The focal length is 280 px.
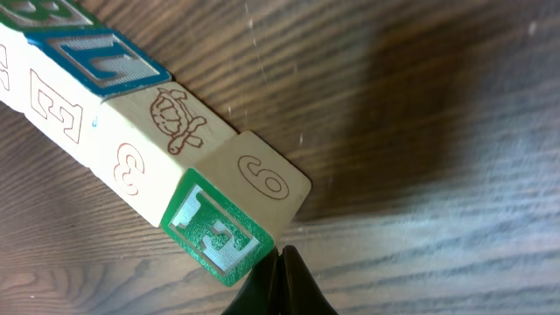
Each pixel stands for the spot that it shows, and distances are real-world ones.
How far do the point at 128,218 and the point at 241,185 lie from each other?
0.106 metres

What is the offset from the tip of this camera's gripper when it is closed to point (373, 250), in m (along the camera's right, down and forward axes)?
(0.034, -0.001, 0.006)

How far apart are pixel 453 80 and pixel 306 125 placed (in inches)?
1.61

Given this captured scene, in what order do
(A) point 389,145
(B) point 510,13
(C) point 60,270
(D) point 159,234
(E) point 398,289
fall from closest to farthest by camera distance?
(B) point 510,13
(A) point 389,145
(E) point 398,289
(D) point 159,234
(C) point 60,270

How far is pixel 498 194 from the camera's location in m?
0.076

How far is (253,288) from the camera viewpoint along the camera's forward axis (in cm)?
6.4

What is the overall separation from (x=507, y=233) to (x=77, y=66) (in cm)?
13.5

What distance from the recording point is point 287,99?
0.291 feet

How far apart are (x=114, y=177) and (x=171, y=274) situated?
94mm

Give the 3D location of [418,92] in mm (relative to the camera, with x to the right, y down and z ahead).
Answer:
(37, -17, 74)

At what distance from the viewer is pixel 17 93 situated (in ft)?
0.310

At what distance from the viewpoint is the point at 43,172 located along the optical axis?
0.171m

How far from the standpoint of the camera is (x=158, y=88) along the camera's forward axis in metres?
0.095

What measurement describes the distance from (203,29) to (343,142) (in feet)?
0.186

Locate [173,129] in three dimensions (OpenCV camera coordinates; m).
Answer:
(-0.032, -0.008, 0.087)

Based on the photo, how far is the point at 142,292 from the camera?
19.0cm

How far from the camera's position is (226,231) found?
0.264 feet

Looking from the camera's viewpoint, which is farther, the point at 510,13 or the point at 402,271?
the point at 402,271

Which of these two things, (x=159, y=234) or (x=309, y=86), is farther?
(x=159, y=234)

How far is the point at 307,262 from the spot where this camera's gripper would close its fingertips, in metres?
0.026

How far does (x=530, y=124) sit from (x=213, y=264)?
93mm

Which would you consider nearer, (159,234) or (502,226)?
(502,226)

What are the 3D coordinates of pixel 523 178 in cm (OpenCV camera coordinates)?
(6.3, 0.6, 7.2)

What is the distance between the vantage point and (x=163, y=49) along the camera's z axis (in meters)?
0.099

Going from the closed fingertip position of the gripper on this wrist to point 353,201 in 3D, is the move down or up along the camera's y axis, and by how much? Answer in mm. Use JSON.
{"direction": "up", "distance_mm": 20}

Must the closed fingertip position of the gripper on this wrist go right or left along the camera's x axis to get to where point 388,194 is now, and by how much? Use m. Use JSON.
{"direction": "right", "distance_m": 0.035}

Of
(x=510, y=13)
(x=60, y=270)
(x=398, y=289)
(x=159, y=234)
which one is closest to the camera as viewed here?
(x=510, y=13)
